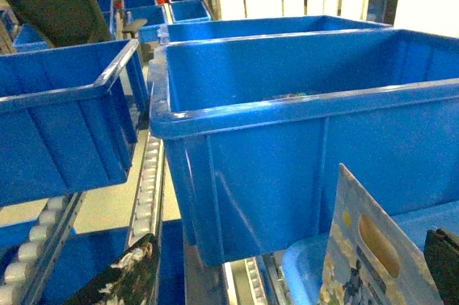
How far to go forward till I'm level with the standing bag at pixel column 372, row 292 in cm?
6.6 cm
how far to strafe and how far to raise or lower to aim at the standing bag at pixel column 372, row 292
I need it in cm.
right by 6.1 cm, down by 10.5 cm
